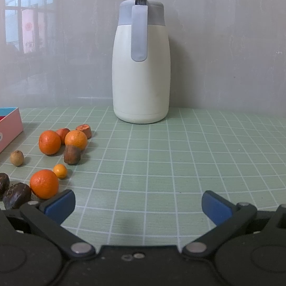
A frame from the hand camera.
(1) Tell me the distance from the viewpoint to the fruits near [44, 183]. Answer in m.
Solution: 0.211 metres
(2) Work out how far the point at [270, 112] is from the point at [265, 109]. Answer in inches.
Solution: 1.0 inches
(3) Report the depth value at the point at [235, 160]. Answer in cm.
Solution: 30.8 centimetres
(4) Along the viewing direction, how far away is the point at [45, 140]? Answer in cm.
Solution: 29.6 centimetres
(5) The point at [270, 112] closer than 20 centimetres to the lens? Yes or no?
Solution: no
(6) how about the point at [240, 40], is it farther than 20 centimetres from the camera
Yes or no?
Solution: yes
